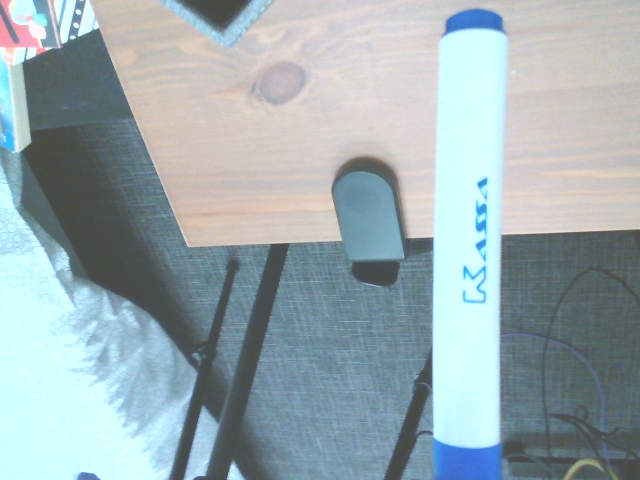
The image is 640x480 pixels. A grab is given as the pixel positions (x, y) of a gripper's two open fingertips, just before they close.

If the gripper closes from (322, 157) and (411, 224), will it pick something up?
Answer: No

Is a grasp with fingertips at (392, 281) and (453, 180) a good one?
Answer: No

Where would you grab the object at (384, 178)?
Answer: [[323, 213], [420, 208]]

